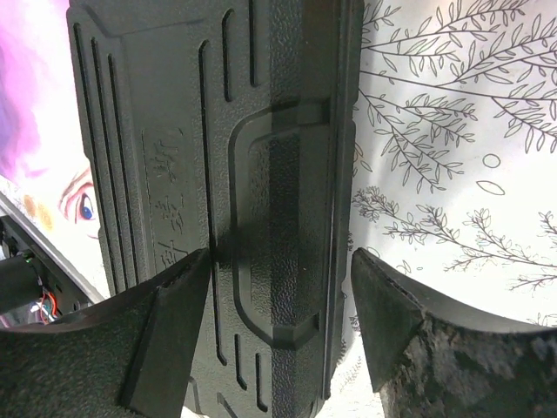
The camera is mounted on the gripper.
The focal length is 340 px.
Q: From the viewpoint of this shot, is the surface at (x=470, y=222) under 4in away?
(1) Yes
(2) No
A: 2
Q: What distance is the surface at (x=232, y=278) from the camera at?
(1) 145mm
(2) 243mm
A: 1
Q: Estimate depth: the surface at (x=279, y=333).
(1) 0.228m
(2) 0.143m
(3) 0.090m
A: 2
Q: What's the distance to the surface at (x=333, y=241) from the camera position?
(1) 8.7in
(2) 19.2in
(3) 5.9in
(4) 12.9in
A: 3
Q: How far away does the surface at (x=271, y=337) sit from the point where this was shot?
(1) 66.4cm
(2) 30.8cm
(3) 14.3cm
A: 3
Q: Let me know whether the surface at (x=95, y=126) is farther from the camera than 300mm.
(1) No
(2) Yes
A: 1
